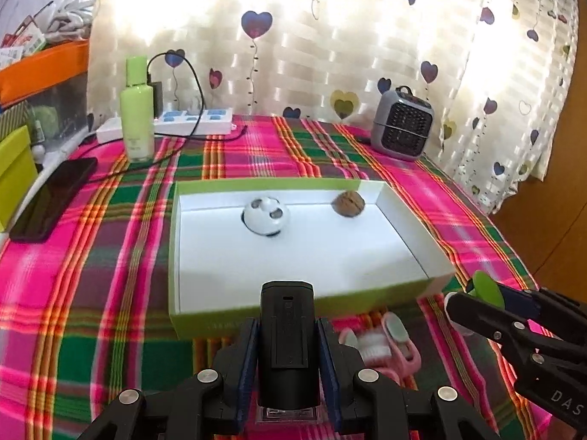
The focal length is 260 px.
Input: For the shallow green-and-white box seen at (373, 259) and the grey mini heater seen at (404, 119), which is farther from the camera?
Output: The grey mini heater sits farther back.
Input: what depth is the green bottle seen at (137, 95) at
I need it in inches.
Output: Somewhere near 9.7 in.
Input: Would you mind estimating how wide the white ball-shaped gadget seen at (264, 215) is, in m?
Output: I'd put it at 0.041 m.
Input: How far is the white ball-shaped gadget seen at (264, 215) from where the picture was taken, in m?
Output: 0.242 m or so.
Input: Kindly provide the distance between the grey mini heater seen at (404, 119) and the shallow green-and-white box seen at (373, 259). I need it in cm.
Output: My estimate is 32.5 cm.
